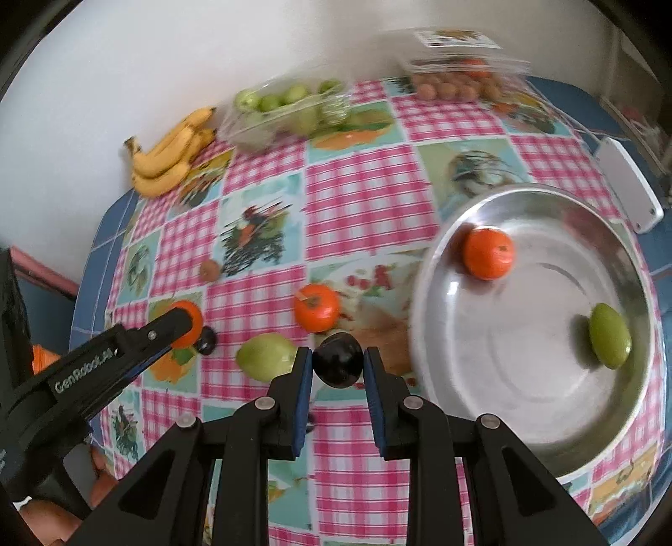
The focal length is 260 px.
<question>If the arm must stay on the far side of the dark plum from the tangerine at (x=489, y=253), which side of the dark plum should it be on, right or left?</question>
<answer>left</answer>
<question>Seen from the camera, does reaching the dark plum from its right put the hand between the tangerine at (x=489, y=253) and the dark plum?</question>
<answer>yes</answer>
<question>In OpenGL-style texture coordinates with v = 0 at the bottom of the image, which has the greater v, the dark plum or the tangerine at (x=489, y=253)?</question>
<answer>the tangerine</answer>
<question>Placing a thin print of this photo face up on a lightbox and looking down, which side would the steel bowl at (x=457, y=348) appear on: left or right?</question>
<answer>right</answer>
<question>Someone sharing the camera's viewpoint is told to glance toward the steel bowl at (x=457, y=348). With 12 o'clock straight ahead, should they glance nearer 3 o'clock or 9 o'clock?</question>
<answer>3 o'clock</answer>
